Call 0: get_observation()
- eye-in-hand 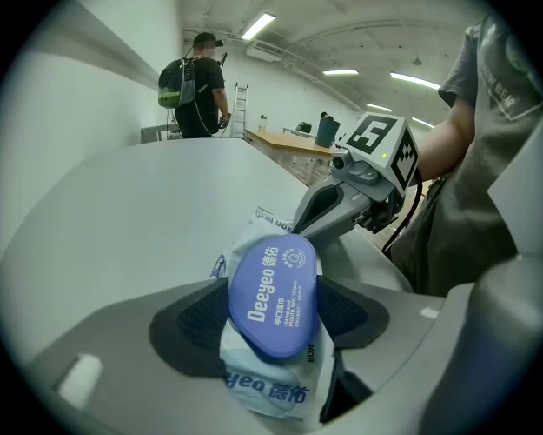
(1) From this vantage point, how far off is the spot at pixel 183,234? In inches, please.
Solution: 6.4 inches or so.
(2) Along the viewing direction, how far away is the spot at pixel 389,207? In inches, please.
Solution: About 4.9 inches.
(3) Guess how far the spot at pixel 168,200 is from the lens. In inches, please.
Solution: The camera is 8.0 inches from the spot at pixel 168,200.
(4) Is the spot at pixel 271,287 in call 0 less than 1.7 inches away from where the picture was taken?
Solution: No.
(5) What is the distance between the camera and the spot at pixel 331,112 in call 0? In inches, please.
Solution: Somewhere near 151.6 inches.
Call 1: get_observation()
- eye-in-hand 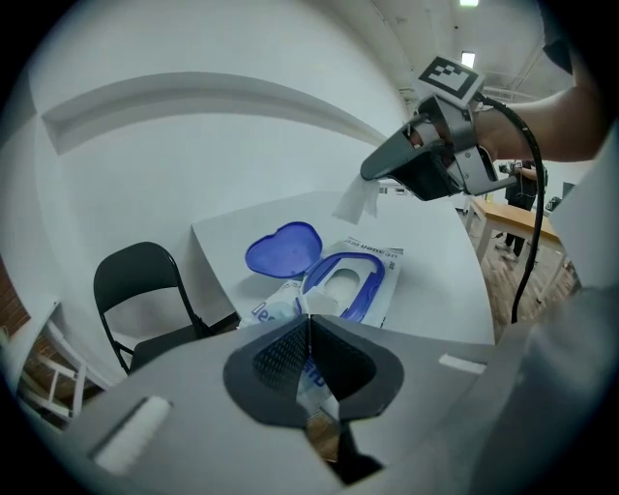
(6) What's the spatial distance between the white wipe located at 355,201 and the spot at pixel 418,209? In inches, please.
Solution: Around 17.7 inches.
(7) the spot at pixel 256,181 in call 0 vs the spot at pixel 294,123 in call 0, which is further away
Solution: The spot at pixel 294,123 in call 0, I'd say.
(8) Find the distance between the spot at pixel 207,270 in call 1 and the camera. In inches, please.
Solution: Close to 28.7 inches.
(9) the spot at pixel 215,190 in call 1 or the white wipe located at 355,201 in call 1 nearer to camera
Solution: Pretty sure it's the white wipe located at 355,201 in call 1.
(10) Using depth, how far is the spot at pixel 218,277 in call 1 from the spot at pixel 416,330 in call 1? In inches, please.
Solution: 10.8 inches or so.
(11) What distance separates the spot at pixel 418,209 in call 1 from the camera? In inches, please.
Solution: About 18.3 inches from the camera.
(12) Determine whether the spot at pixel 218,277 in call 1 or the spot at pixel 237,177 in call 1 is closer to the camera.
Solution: It looks like the spot at pixel 218,277 in call 1 is nearer.
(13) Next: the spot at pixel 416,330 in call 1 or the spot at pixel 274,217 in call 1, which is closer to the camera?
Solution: That's the spot at pixel 416,330 in call 1.
